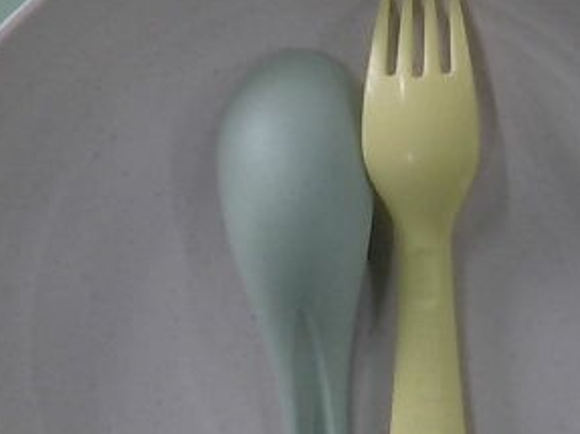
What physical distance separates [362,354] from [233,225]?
1.77 inches

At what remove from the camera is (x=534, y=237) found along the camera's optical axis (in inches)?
8.70

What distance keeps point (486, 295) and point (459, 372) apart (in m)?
0.019

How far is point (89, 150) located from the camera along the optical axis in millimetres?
226

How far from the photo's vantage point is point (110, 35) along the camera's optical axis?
217 mm

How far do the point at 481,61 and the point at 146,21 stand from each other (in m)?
0.079

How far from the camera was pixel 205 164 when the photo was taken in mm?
227

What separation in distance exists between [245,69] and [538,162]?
7.3 cm

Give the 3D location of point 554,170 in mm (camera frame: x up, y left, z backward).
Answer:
(11, -63, -219)

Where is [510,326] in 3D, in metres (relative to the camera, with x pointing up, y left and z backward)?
(-0.026, -0.052, -0.222)

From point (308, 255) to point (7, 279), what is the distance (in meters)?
0.073

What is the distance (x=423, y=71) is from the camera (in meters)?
0.209

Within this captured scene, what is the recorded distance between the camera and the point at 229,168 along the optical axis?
213mm

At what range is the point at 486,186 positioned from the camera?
0.221 metres

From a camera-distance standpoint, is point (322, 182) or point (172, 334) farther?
point (172, 334)

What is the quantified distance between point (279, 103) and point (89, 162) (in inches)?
1.94

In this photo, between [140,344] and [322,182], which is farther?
[140,344]

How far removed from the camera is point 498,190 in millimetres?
221

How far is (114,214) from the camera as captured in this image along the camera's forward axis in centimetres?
22.8

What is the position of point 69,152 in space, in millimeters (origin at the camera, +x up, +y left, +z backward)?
(15, 52, -225)
